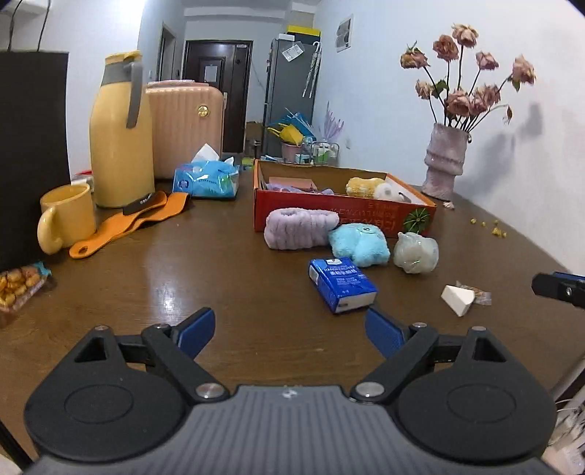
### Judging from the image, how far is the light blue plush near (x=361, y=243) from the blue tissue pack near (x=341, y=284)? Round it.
11 cm.

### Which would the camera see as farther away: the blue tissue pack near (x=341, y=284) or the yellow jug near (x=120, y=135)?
The yellow jug.

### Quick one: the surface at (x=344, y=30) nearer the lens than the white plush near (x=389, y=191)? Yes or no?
No.

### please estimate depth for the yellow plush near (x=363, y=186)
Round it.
61 cm.

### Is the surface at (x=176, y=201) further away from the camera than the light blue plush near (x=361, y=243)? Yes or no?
Yes.

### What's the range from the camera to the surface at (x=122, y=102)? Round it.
38 cm.

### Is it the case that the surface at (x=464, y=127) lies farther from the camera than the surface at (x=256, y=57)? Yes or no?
No.

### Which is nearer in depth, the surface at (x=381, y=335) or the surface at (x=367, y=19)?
The surface at (x=381, y=335).

